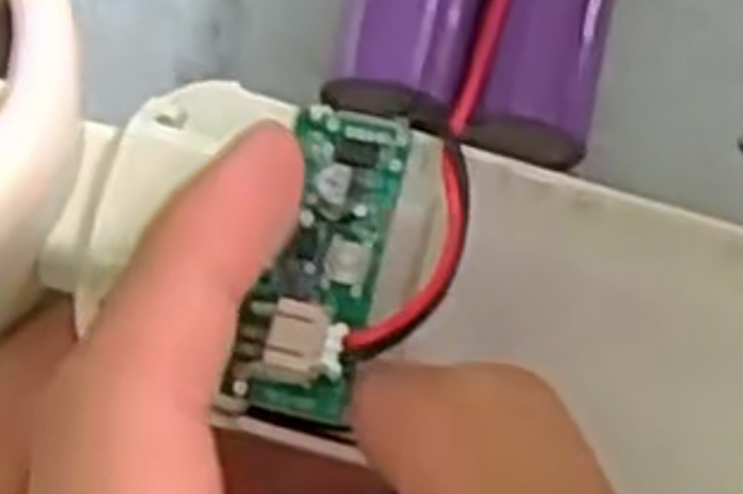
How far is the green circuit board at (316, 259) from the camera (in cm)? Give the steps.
Opposite edges: (350, 112), (280, 423)
True span ≈ 3.8 cm
Span in pixels = √((350 - 280)² + (423 - 112)²) = 319 px
Focal length ≈ 1550 px
Distance = focal length × true span / span in pixels = 1550 × 3.8 / 319 = 18.5 cm
